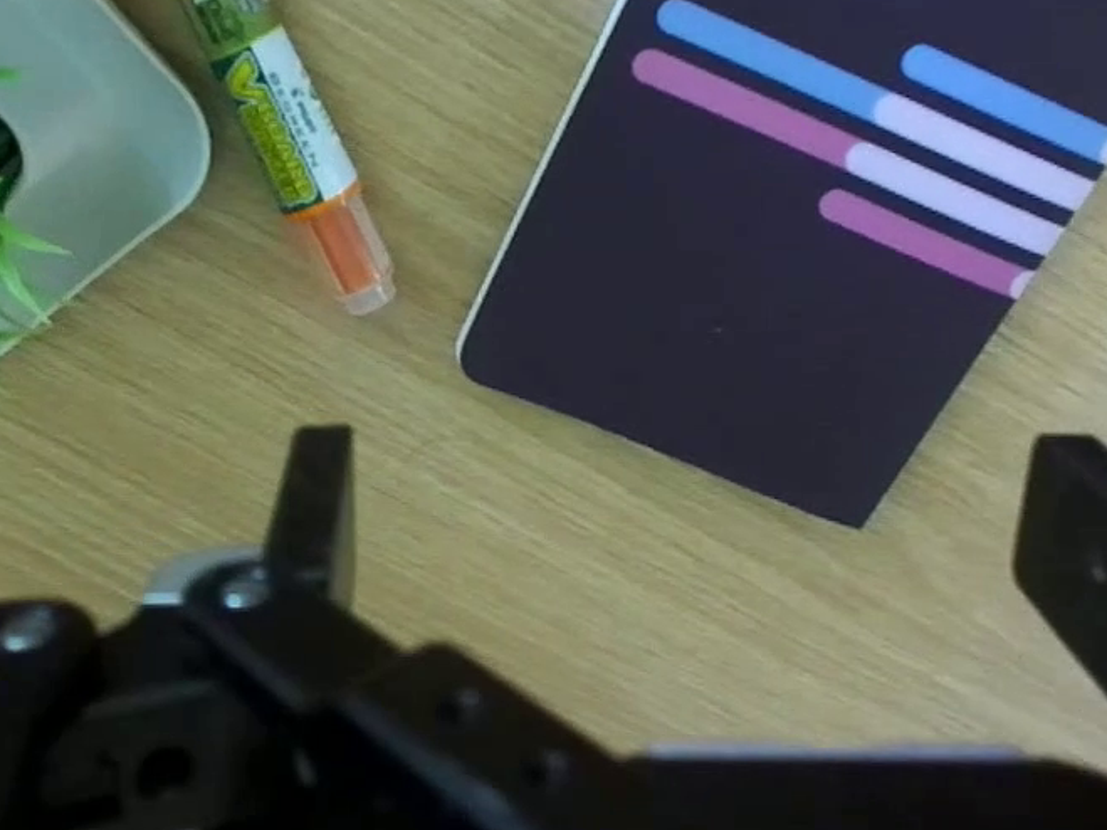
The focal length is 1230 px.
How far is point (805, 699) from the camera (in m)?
0.393
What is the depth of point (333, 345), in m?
0.346
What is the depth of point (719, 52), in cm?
30.0
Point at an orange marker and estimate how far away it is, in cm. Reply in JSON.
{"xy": [259, 71], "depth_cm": 29.6}
